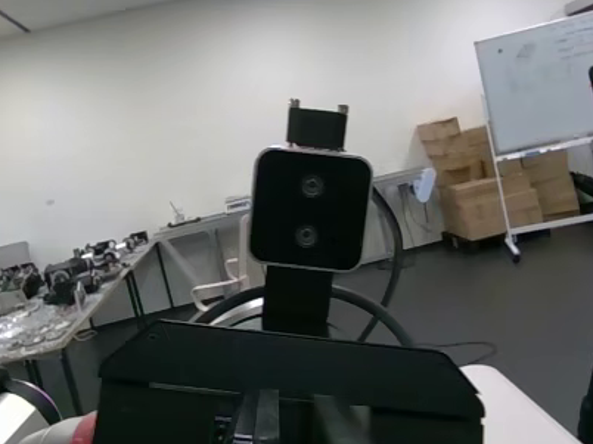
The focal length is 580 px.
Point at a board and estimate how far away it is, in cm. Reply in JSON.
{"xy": [537, 86], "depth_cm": 456.0}
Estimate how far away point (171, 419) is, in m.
0.17
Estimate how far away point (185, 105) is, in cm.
516.4
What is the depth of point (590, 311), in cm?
318.0
